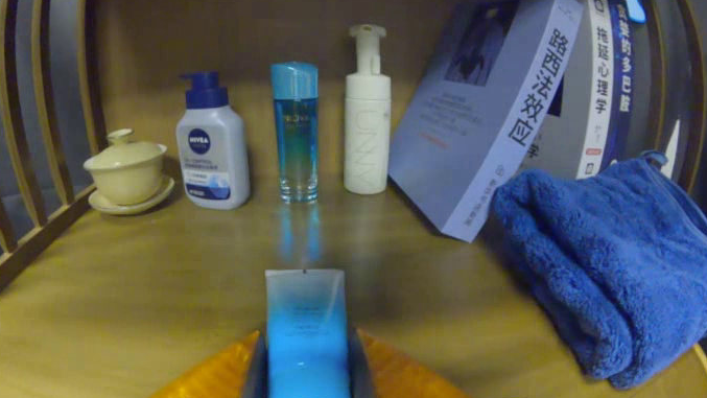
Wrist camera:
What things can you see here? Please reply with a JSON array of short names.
["lidded tea bowl", "saucer", "NIVEA bottle", "blue-green bottle", "white pump bottle", "books", "blue towel", "blue and white tube", "orange gripper fingers"]
Camera distance of the white foam pump bottle near x=366, y=116 in cm?
About 30.7 centimeters.
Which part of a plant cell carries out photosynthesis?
The chloroplast
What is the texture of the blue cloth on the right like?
Soft and fluffy
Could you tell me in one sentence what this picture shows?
A gripper holds a blue and white tube over a wooden surface, with a lidded tea bowl, three toiletry bottles, some books and a folded blue towel around it.
The saucer near x=133, y=207: how much farther than the blue tube near x=307, y=351 in cm?
About 14.3 centimeters.
